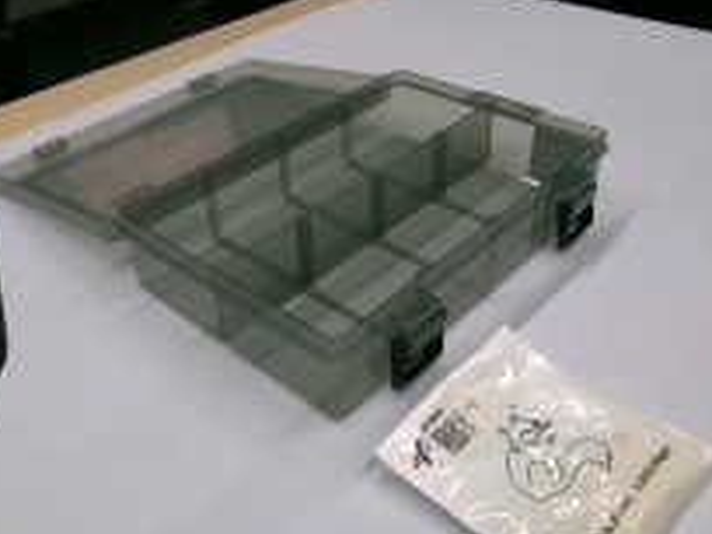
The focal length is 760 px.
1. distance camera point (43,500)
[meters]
0.254 m
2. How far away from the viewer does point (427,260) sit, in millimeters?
357 mm
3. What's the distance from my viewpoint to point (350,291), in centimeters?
33.9 cm
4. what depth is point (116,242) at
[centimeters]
37.4 cm
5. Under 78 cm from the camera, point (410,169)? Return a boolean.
true
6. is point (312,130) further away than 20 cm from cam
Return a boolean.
true
